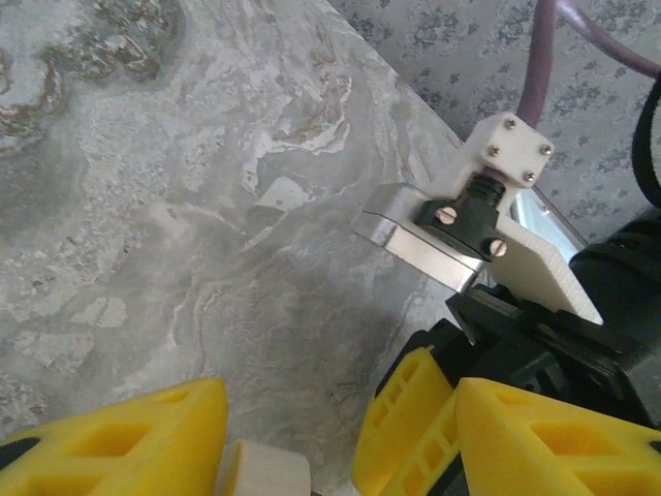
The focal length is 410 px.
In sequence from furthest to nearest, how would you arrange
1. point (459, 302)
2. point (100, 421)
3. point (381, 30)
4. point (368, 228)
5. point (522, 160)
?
point (381, 30) → point (459, 302) → point (368, 228) → point (522, 160) → point (100, 421)

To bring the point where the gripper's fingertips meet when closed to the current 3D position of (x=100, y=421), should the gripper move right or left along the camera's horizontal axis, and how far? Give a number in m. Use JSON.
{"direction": "left", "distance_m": 0.042}

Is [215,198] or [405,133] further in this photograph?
[405,133]

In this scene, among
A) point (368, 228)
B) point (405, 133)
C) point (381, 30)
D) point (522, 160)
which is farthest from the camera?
point (381, 30)

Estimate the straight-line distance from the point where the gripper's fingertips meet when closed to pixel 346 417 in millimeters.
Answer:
108

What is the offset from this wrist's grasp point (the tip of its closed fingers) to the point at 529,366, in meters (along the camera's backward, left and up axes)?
(-0.030, -0.058, -0.001)

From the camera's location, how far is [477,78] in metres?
0.450

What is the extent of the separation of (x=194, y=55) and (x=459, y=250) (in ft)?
0.585

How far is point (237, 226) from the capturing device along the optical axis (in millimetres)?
192

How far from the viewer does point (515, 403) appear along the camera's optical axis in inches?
3.00

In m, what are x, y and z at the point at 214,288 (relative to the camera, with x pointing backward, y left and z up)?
(-0.171, 0.051, -0.017)

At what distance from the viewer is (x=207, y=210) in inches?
7.25

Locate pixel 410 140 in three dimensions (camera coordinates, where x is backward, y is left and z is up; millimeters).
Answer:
(-351, -65, 94)

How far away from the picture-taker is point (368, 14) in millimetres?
417

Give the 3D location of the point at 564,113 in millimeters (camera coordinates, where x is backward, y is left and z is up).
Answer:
(-467, -267, 158)

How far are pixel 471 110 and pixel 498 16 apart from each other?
4.23 inches

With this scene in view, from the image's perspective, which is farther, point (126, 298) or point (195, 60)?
point (195, 60)

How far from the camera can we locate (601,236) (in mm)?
599

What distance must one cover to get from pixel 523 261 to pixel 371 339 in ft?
0.352

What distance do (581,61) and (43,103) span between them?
1.563ft

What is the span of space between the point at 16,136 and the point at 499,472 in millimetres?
178

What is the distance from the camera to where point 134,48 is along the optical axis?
0.192 metres

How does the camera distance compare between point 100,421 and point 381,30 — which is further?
point 381,30

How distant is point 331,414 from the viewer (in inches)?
7.33

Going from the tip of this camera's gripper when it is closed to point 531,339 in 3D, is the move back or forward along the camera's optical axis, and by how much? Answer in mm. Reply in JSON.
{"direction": "forward", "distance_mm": 39}

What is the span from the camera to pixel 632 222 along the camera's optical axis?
6.58 inches

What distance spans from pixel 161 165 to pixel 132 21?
0.269 ft
